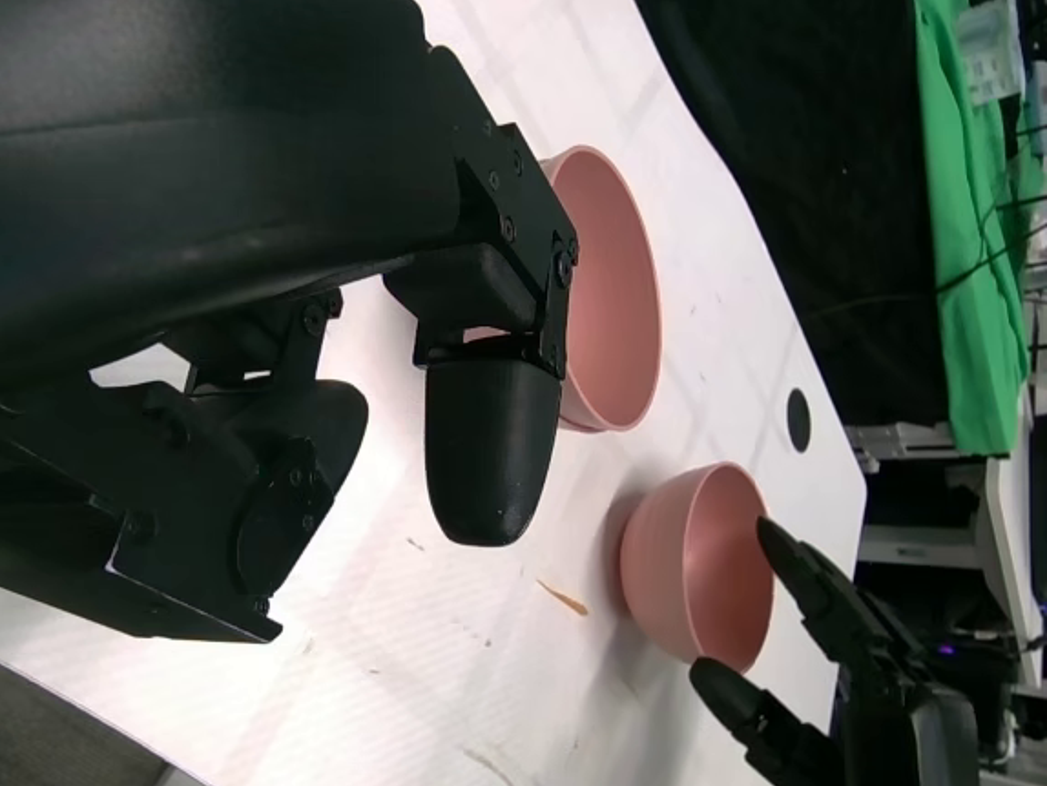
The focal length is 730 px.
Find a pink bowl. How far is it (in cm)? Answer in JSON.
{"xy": [615, 314], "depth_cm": 36.0}
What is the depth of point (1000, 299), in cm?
99.7
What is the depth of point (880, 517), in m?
1.477
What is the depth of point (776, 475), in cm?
60.1
